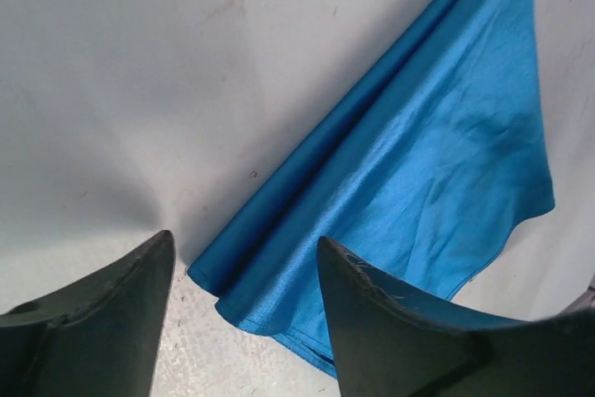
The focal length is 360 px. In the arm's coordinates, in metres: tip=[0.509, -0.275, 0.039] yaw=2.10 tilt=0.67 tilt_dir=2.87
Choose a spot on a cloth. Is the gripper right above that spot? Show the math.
Cloth: at (413, 179)
Where the gripper would land: (218, 219)
Offset right in the picture ≈ 0.138 m
Offset up in the picture ≈ -0.007 m (measured parallel to the ground, though from here the point appears above the landing spot)
Picture right, in the arm's axes = (cos(yaw), sin(yaw)) = (cos(2.10), sin(2.10)) = (-0.505, 0.863)
Picture up, in the arm's axes = (-sin(yaw), cos(yaw)) = (-0.863, -0.505)
Move = offset right · picture right + offset up · picture up = 0.138 · (-0.505, 0.863) + (-0.007) · (-0.863, -0.505) = (-0.064, 0.123) m
Target = tip + move = (0.509, -0.275) + (-0.064, 0.123) = (0.445, -0.152) m
Distance to move = √((-0.064)² + 0.123²) = 0.139 m
Lined up (within 0.02 m)? 0.139 ≥ 0.02, so no
